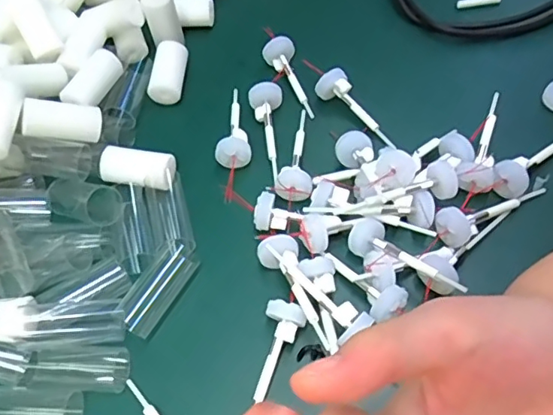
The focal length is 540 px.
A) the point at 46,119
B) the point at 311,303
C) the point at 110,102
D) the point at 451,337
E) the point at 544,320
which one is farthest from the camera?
the point at 110,102

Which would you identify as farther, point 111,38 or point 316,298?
point 111,38

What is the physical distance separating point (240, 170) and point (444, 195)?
0.12m

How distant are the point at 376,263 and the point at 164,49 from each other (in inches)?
8.01

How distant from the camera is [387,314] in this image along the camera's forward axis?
0.26 m

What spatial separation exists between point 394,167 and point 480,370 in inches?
5.51

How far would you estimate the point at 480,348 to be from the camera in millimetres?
164

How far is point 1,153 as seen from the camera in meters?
0.28

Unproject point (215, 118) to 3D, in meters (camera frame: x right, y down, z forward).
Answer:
(-0.039, -0.057, 0.349)

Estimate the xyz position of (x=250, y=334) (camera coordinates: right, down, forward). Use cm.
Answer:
(-1.3, 6.4, 27.4)

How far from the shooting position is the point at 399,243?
0.29 m

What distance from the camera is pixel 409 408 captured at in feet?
0.59

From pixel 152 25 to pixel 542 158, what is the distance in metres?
0.26

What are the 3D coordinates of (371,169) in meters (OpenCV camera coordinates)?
(0.051, -0.021, 0.294)

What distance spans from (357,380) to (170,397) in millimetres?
141

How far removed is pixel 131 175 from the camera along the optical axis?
0.32 metres

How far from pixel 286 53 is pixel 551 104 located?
16.7 centimetres

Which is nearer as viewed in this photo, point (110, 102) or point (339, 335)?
point (339, 335)

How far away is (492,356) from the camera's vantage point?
0.17 m

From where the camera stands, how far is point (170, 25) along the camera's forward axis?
367mm

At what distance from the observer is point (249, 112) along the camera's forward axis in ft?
1.13

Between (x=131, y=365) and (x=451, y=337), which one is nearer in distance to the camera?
(x=451, y=337)

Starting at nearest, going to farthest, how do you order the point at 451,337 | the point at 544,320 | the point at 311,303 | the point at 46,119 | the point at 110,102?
1. the point at 451,337
2. the point at 544,320
3. the point at 311,303
4. the point at 46,119
5. the point at 110,102
